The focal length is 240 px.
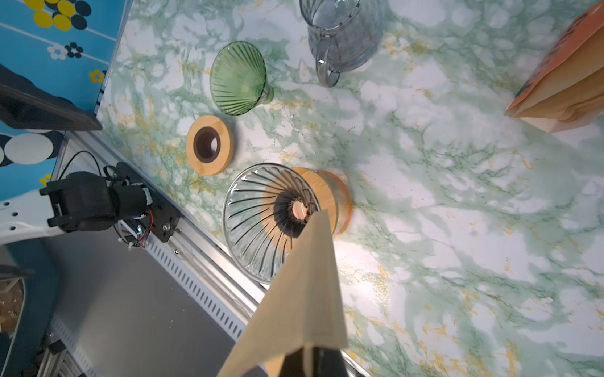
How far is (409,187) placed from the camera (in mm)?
334

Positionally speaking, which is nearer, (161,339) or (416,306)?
(416,306)

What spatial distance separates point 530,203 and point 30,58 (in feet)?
2.974

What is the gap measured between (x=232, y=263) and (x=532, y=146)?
475 mm

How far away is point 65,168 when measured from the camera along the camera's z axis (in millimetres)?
627

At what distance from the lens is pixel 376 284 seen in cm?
35.8

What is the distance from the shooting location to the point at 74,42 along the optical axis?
1.810ft

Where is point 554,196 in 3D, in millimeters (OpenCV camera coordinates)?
(297, 8, 274)

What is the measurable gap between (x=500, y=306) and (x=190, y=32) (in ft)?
2.139

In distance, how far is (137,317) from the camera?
1.829 feet

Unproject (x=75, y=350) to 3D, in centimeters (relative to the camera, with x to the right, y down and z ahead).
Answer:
(-56.8, 37.9, 65.0)

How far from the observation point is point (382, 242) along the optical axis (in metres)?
0.352

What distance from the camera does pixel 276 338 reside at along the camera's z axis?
0.076 meters

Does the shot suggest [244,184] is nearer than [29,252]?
Yes

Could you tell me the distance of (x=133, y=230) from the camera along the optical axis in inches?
21.29

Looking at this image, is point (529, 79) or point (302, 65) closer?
point (529, 79)

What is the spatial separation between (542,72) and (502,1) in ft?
0.353
